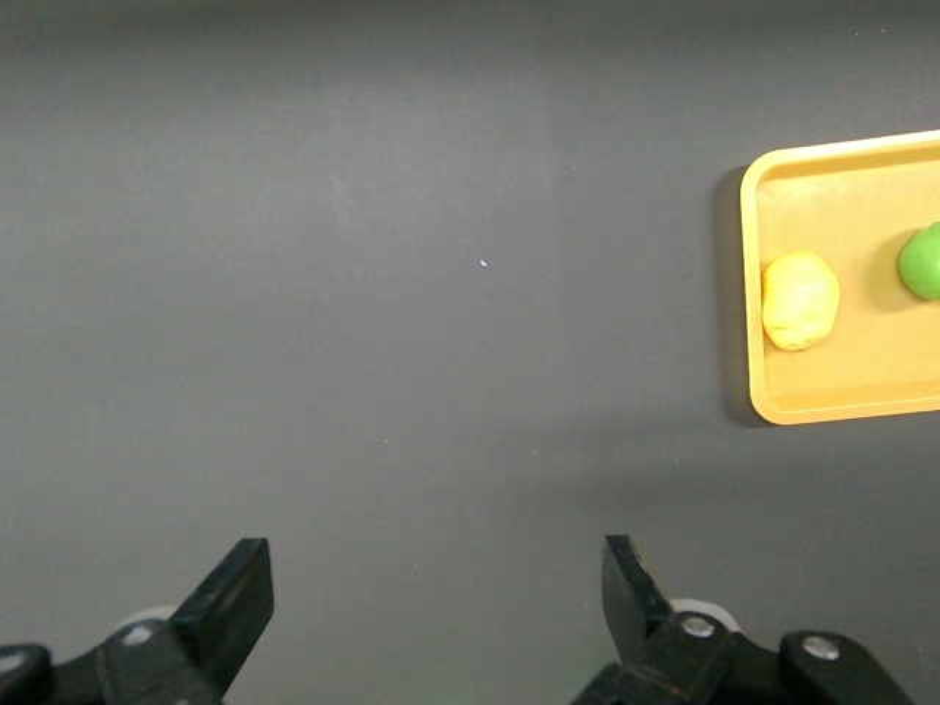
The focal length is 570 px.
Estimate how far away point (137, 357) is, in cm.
61.5
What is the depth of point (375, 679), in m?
0.658
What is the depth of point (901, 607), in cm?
61.4
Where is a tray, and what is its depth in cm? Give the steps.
Location: (846, 201)
Edges: (839, 143), (851, 417)
Span in the image = sqrt((851 - 839)**2 + (417 - 143)**2) = 274 px
Actual span ~ 26.3 cm
Distance from the camera = focal length * actual span / span in the image = 570 * 26.3 / 274 = 54.7 cm
